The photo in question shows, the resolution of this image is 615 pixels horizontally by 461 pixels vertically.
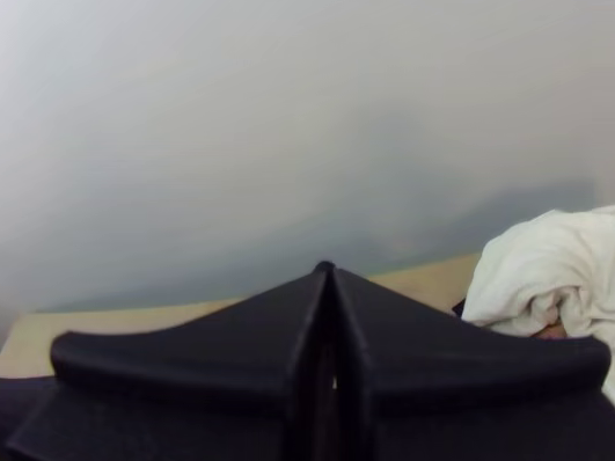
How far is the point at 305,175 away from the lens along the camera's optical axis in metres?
0.545

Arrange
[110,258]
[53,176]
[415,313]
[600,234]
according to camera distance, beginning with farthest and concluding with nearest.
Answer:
[110,258] → [53,176] → [600,234] → [415,313]

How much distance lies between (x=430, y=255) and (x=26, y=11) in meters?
0.728

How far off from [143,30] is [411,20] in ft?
1.090

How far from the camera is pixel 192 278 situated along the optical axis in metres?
0.675

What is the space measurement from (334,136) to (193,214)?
24.6cm

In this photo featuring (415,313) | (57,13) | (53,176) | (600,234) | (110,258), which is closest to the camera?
(415,313)

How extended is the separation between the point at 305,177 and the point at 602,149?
48.1cm

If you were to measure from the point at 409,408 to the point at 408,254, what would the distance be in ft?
1.998

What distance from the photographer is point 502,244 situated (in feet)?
1.208

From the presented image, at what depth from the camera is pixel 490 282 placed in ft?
1.117

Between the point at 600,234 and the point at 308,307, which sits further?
the point at 600,234

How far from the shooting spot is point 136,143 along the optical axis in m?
0.520

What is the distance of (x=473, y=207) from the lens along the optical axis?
1.876 ft

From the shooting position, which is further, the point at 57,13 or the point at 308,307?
the point at 57,13

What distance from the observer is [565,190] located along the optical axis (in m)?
0.549

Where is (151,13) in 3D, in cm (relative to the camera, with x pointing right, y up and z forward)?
(-19.7, 25.7, 40.6)

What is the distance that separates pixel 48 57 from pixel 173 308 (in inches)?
18.08

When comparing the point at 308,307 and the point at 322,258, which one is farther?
the point at 322,258

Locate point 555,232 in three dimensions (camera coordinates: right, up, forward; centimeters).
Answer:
(22.6, -0.8, 31.5)

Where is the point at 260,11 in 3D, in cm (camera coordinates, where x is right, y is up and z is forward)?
(-5.9, 25.1, 40.8)

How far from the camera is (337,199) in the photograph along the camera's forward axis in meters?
0.567

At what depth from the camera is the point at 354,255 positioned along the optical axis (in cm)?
63.0
